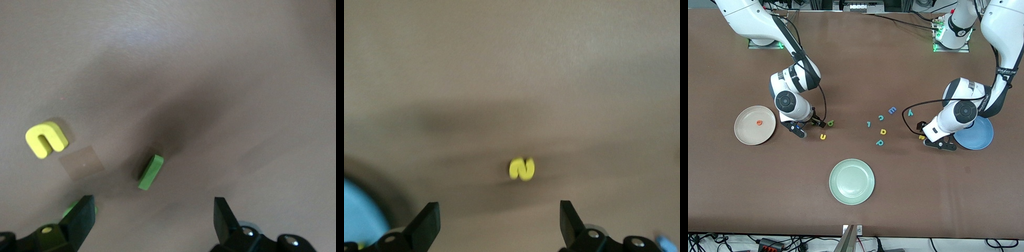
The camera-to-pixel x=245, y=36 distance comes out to fourteen centimetres.
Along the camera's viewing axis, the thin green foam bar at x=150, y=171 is sixteen centimetres out.
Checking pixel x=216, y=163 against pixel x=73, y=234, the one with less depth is pixel x=73, y=234.
